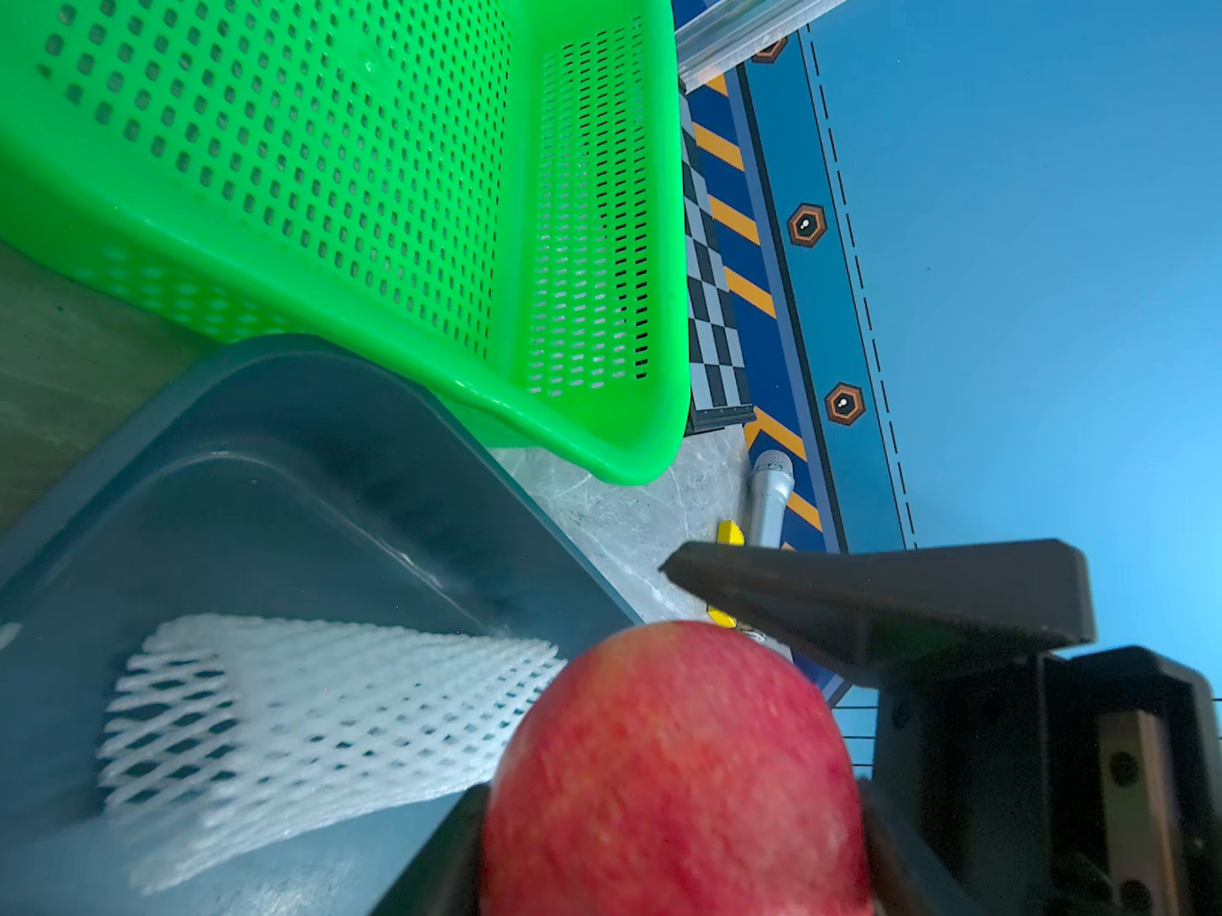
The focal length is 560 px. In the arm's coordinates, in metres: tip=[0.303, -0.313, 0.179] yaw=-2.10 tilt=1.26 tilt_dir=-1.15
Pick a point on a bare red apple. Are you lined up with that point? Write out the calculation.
Bare red apple: at (675, 809)
Going straight down, the gripper lands at: (196, 792)
Offset right in the image ≈ -0.021 m, ignoring height (the point only appears right of the landing spot because of the viewpoint)
Offset up in the image ≈ 0.002 m
Image right, in the arm's axes = (cos(yaw), sin(yaw)) = (cos(-2.10), sin(-2.10)) = (-0.505, -0.863)
Image up, in the arm's axes = (-sin(yaw), cos(yaw)) = (0.863, -0.505)
Move = offset right × image right + offset up × image up = -0.021 × (-0.505, -0.863) + 0.002 × (0.863, -0.505) = (0.012, 0.017) m
New position = tip + move = (0.303, -0.313) + (0.012, 0.017) = (0.315, -0.296) m
Length of the move = √(0.012² + 0.017²) = 0.021 m
Lined up (within 0.02 m)? 0.021 ≥ 0.02, so no
